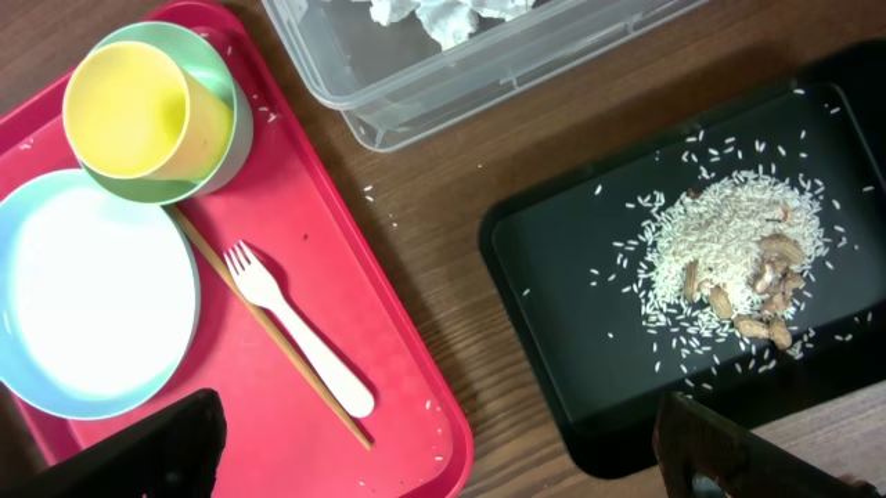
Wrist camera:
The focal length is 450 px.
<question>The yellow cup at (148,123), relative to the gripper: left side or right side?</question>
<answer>left</answer>
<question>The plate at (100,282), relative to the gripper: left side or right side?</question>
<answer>left</answer>
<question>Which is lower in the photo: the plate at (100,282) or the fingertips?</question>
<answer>the fingertips</answer>
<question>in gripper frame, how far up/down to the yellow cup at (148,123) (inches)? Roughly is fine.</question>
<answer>up 1</answer>
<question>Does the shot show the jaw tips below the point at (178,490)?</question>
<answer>no</answer>
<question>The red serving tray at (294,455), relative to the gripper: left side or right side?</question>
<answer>left</answer>
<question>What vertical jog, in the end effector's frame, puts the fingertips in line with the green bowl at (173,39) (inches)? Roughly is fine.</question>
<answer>up 3</answer>
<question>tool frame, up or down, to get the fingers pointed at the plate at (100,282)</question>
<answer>down</answer>
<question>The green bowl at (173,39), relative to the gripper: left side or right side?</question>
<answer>left</answer>
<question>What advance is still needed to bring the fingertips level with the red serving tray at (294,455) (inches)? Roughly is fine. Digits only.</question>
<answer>6</answer>
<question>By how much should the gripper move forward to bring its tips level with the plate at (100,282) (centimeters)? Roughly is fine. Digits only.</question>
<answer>23</answer>
